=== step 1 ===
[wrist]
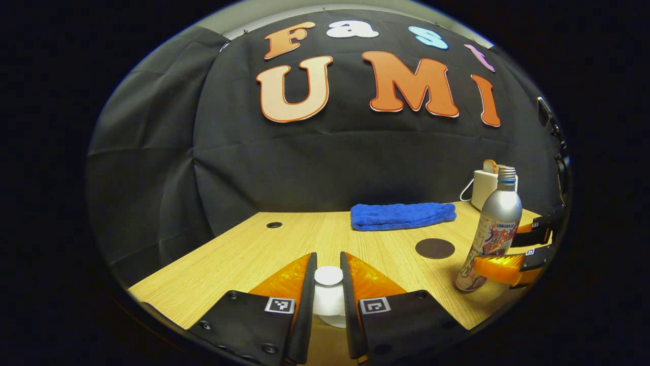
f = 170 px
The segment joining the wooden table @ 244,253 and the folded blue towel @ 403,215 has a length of forty-seven centimetres.
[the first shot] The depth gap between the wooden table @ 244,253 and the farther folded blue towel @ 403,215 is thirteen centimetres.
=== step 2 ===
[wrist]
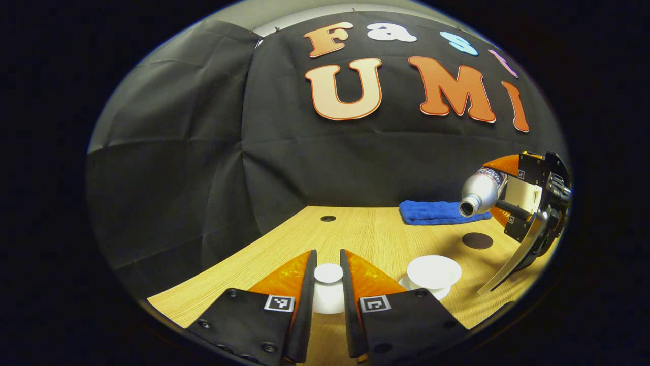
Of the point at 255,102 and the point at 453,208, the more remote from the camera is the point at 255,102.
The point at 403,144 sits fifty centimetres from the camera.
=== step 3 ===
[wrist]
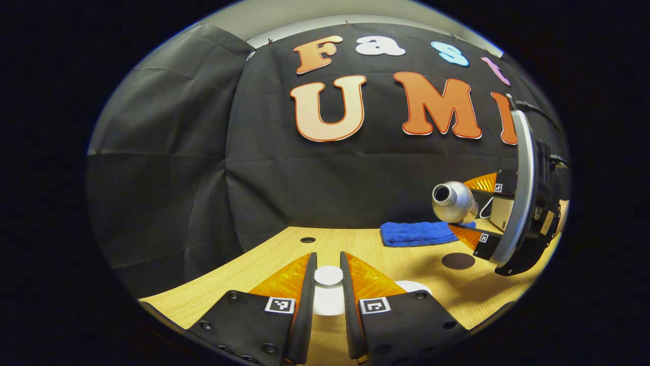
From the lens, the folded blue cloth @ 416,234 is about forty-one centimetres away.
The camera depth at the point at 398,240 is forty-one centimetres.
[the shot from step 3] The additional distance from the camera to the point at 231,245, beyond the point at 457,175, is fourteen centimetres.
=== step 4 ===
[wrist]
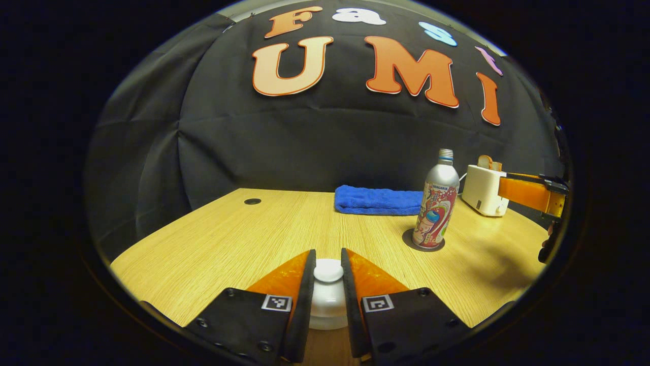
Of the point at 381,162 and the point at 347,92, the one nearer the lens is the point at 347,92.
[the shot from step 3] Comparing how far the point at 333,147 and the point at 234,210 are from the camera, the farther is the point at 234,210.
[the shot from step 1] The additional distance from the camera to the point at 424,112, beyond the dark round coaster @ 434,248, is fifteen centimetres.
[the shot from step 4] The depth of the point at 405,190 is fifty-five centimetres.
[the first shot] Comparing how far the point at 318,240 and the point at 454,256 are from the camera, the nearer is the point at 454,256.
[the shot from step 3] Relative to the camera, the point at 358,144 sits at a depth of fifty-two centimetres.
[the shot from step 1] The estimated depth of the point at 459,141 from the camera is forty-three centimetres.
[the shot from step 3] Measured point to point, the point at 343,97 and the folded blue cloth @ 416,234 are fifty-six centimetres apart.
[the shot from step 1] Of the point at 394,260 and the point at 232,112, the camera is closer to the point at 394,260.
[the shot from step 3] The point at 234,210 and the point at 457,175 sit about ninety centimetres from each other.
